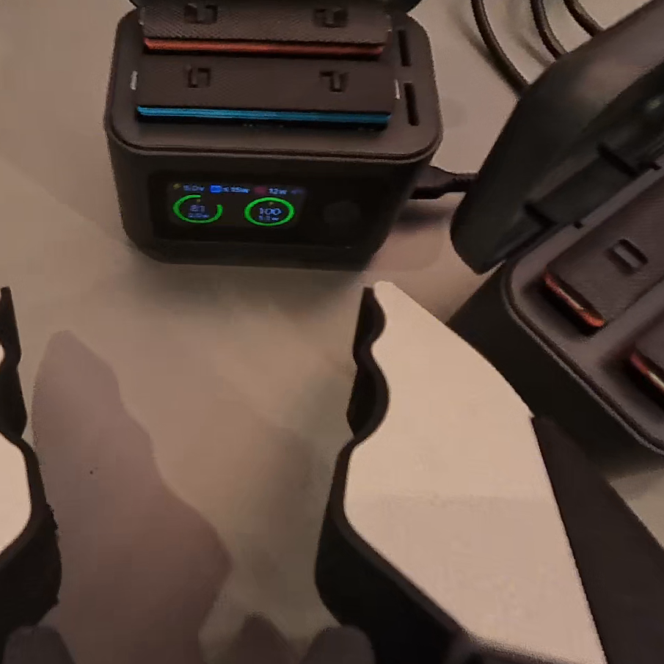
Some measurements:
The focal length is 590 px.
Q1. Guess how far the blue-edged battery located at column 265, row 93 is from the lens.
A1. From the lens, the blue-edged battery located at column 265, row 93 is about 12.7 centimeters away.

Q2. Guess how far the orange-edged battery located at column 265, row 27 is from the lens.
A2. From the lens, the orange-edged battery located at column 265, row 27 is about 13.4 centimeters away.

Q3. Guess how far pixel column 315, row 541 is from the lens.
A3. From the lens, pixel column 315, row 541 is about 14.7 centimeters away.

